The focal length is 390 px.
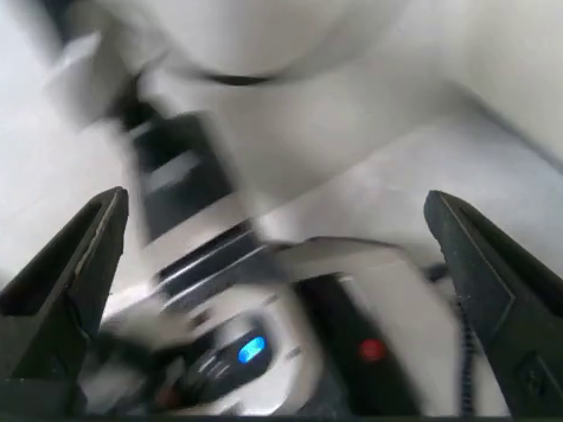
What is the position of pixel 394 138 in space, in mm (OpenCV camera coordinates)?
(273, -179, 982)

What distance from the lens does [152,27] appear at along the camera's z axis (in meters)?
0.634

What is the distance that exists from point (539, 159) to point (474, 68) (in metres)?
0.231

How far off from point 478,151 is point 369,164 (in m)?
0.238

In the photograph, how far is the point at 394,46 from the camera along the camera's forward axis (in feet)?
2.616

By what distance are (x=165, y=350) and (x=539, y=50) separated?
707 mm

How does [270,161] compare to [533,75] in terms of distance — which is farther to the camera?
[270,161]

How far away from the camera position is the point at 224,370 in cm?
41.5

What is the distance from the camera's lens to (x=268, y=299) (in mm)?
427

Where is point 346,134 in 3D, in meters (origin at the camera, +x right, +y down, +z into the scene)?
(0.150, -0.179, 0.927)

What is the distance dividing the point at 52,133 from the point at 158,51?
25.4 centimetres

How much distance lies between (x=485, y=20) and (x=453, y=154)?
0.953 feet

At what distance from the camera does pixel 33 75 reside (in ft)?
2.032

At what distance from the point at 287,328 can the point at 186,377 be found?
0.418 feet

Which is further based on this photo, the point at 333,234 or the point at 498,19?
the point at 333,234

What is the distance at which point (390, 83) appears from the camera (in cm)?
86.1

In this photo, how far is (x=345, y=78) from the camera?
81.2 centimetres

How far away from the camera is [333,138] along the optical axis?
0.924 meters

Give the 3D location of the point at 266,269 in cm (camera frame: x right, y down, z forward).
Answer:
(-1.8, 6.7, 44.6)

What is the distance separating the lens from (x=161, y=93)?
716 millimetres

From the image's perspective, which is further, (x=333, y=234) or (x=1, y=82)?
(x=333, y=234)
